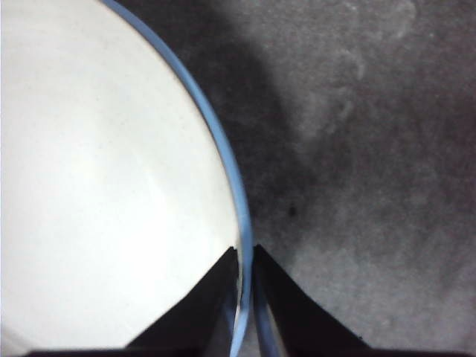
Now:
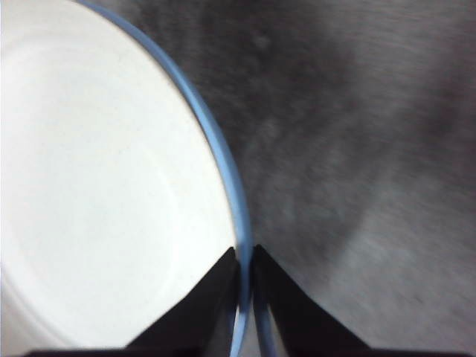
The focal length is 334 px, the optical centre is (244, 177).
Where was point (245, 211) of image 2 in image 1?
moved
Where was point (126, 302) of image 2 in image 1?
out of view
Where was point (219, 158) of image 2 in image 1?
moved
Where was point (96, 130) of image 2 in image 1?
out of view
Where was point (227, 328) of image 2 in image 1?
on the gripper
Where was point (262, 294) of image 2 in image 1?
on the gripper
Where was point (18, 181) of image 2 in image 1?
out of view
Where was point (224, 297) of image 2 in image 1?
on the gripper
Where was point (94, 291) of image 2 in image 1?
out of view
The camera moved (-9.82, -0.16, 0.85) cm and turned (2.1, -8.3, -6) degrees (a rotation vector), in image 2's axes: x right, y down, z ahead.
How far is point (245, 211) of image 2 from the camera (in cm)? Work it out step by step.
Same point in image 1: it moved, so can't triangulate
Estimated depth ≈ 11.5 cm
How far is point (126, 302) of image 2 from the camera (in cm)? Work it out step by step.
Same point in image 1: out of view, so can't triangulate
Estimated depth ≈ 16.8 cm
